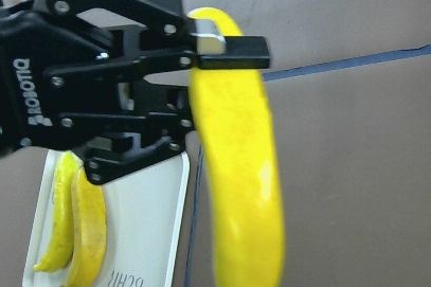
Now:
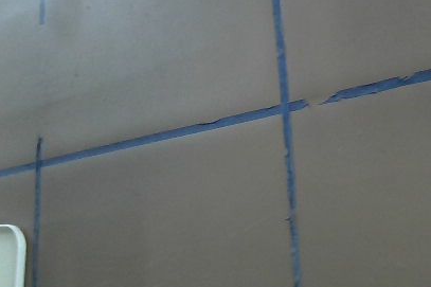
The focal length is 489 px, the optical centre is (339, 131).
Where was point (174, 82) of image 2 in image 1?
[372, 4]
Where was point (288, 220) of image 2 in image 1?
out of view
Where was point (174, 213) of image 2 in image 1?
[361, 146]
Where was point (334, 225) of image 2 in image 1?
out of view
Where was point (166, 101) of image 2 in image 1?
[361, 24]
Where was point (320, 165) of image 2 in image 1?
out of view
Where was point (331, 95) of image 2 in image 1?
out of view
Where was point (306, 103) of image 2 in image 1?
out of view
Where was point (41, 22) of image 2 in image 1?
out of view
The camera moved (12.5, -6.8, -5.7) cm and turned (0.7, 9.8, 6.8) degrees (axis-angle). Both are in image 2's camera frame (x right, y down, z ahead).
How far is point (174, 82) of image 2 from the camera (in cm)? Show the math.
Match in image 1: (372, 4)
Lens distortion: small
With the camera's turn undone = (372, 4) rotated by (-0.7, -9.8, -6.8) degrees = (273, 12)
Shift in x = 273 − 174 = 99 px
Pixels from centre = 273 − 339 = -66 px
Depth = (focal length × move right − pixels from centre × move ahead) ÷ shift = (489 × 12.5 − (-66) × (-5.7)) ÷ 99 = (6112.5 − 376.2) ÷ 99 = 5736.3 ÷ 99 = 57.9 cm
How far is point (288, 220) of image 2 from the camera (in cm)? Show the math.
Match in image 1: out of view, so can't triangulate
Depth by eye ≈ 48.2 cm
